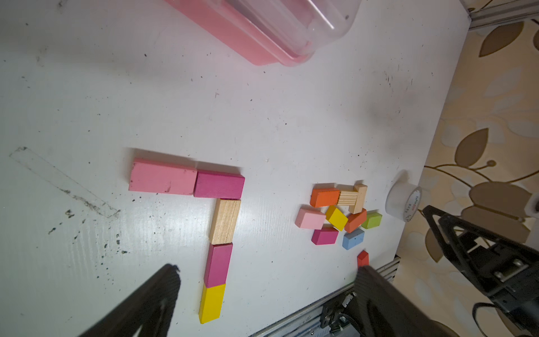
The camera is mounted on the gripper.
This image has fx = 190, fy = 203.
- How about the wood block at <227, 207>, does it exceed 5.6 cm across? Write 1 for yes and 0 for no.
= 0
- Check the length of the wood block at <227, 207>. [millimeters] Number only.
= 59
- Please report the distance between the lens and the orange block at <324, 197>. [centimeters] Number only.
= 34.3
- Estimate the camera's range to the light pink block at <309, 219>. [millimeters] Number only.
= 337
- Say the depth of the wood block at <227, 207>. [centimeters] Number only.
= 24.6
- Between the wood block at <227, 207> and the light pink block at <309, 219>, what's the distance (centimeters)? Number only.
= 16.1
